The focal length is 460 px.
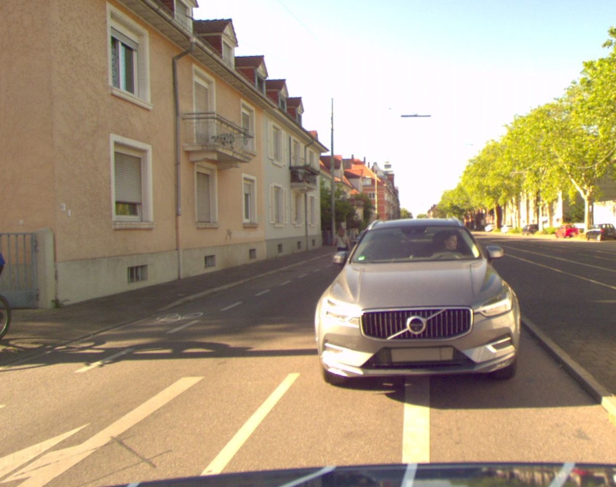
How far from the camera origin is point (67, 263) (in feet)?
36.2

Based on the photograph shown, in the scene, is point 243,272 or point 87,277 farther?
point 243,272

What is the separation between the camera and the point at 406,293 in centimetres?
419

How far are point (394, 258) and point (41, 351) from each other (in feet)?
17.8

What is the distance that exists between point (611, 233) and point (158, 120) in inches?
1399

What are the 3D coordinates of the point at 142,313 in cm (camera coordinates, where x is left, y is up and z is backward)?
(323, -144, -1072)

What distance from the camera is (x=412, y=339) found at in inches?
143

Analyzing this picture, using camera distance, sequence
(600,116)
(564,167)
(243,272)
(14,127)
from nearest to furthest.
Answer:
(14,127)
(243,272)
(600,116)
(564,167)

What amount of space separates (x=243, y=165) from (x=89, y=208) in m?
9.35

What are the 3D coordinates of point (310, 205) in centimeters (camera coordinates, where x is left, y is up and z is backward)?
(-50, 252, -3176)

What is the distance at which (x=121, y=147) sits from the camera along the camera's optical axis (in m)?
12.8

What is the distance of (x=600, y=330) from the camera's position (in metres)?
5.87

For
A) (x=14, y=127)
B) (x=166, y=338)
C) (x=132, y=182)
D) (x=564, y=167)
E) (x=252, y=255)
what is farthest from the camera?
(x=564, y=167)

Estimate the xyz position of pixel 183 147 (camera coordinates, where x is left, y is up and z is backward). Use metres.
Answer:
(3.60, 2.98, -15.52)

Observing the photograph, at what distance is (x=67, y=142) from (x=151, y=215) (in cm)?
330

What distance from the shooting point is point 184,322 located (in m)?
9.74

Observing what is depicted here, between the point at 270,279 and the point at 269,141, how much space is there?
9.76m

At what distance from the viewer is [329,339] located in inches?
161

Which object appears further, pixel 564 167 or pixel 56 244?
pixel 564 167

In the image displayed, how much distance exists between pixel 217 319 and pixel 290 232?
57.6 feet

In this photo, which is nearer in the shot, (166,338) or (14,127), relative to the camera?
(166,338)

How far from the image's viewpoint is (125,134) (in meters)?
12.9

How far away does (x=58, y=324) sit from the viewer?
9.87 metres
